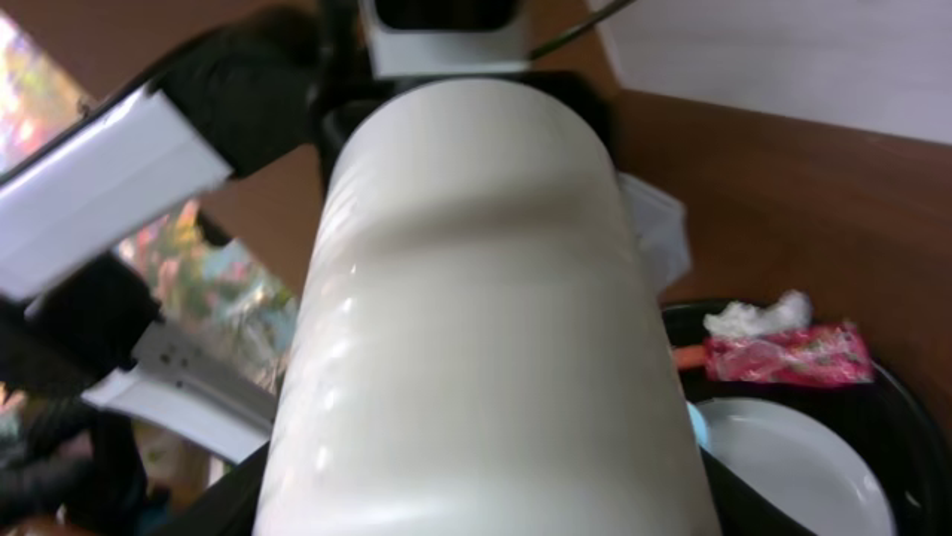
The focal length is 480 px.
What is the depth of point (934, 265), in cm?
46.2
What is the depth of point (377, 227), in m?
0.076
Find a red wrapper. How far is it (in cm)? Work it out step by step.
Pixel: (774, 355)
Edges: (785, 332), (791, 383)
Size in pixels = √((791 − 785)² + (383 − 332)²) = 51 px
Physical size ≈ 4.8 cm
Distance = focal length × physical size ÷ size in pixels = 480 × 4.8 ÷ 51 = 45.2 cm
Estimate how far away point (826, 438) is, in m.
0.397
